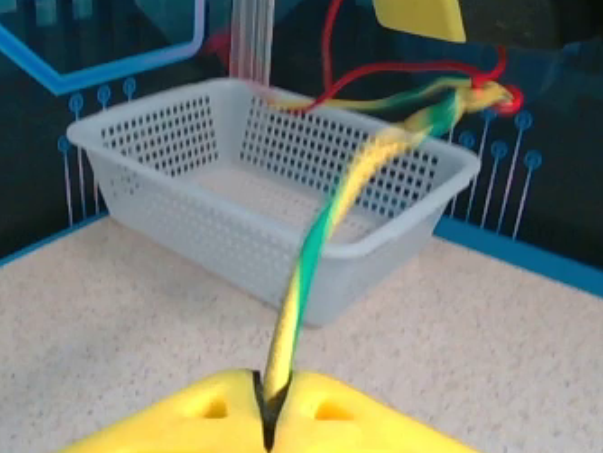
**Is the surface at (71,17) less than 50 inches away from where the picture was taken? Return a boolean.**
True

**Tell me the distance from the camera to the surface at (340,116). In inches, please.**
30.5 inches.

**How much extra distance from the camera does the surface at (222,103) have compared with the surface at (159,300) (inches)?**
8.5 inches.

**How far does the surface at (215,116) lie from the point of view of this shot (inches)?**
33.0 inches.

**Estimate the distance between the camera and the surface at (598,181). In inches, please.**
28.2 inches.

